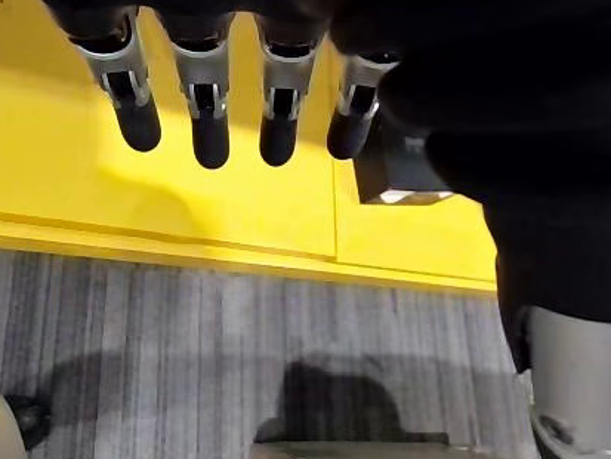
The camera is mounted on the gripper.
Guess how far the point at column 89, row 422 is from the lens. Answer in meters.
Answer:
0.508 m
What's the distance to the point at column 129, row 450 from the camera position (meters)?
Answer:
0.518 m
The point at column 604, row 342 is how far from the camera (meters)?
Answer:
0.098 m
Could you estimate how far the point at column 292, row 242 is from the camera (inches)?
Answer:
17.7 in
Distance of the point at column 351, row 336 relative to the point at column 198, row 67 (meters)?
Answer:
0.586 m
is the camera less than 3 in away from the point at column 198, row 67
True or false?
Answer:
False
